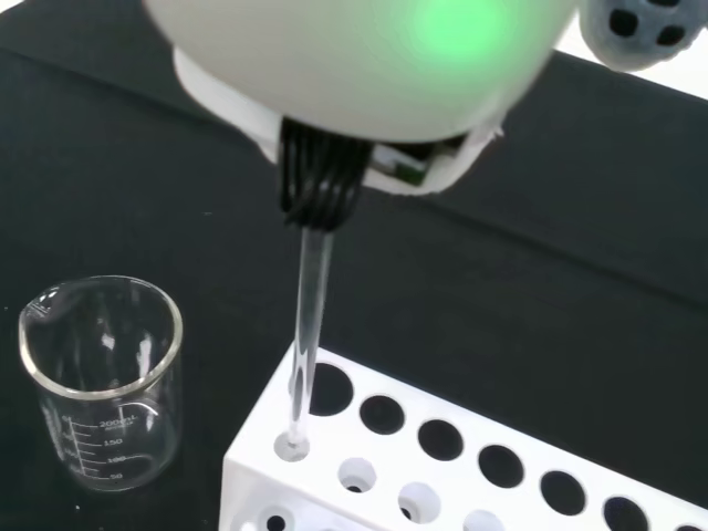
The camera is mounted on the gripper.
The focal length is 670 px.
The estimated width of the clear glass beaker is 7 centimetres.
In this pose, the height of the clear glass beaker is 10 centimetres.
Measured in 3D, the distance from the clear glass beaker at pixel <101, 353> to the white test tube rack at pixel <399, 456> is 16 centimetres.
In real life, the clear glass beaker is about 11 centimetres long.
